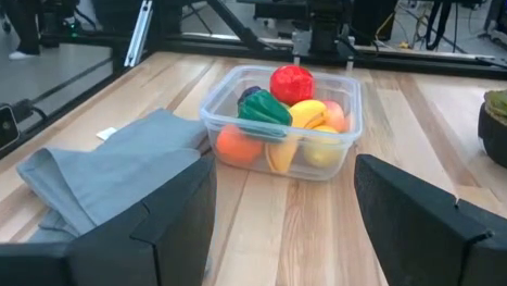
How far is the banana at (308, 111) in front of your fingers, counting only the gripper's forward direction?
0.270m forward.
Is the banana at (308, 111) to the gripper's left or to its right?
For the banana at (308, 111), it's right.
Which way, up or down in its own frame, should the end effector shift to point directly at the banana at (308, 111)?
Move the gripper down.
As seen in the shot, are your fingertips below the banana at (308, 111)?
Yes.
